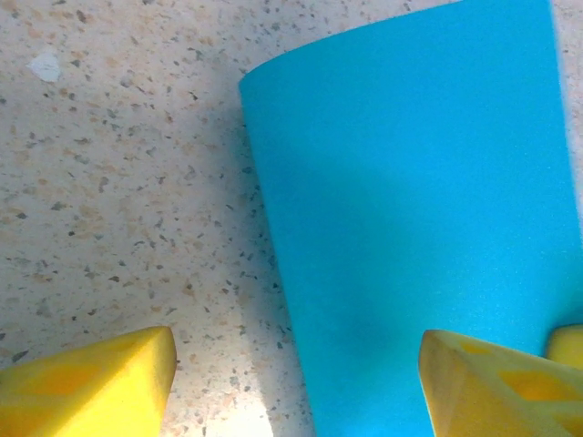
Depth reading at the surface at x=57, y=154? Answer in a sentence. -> The distance from the camera to the surface at x=57, y=154 is 103 mm.
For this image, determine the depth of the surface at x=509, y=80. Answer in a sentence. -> By my estimate, the surface at x=509, y=80 is 99 mm from the camera.
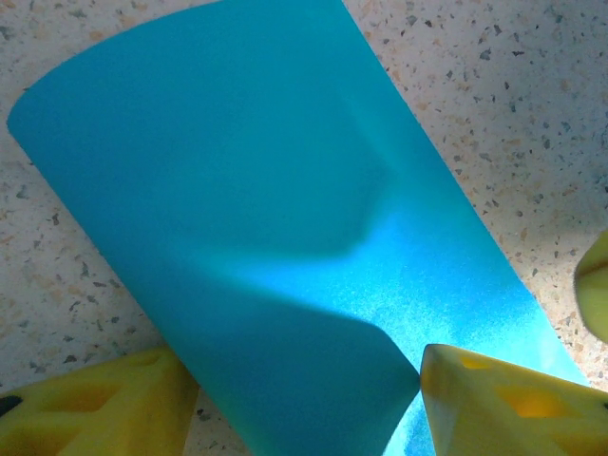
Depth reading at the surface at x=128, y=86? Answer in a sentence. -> The distance from the camera to the surface at x=128, y=86 is 84 mm.
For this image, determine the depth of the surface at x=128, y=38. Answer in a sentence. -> By my estimate, the surface at x=128, y=38 is 87 mm from the camera.
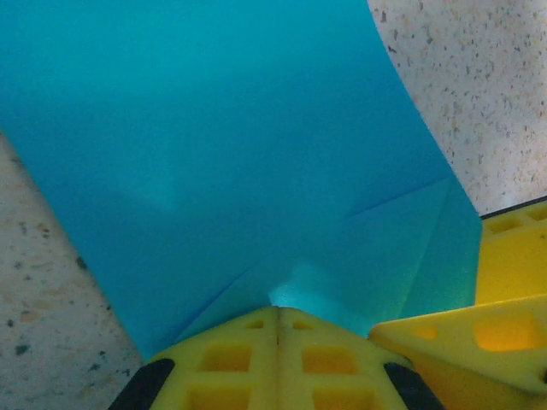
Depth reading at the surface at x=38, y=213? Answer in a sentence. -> The distance from the camera to the surface at x=38, y=213 is 63 mm.
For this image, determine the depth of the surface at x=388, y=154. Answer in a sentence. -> By my estimate, the surface at x=388, y=154 is 110 mm from the camera.
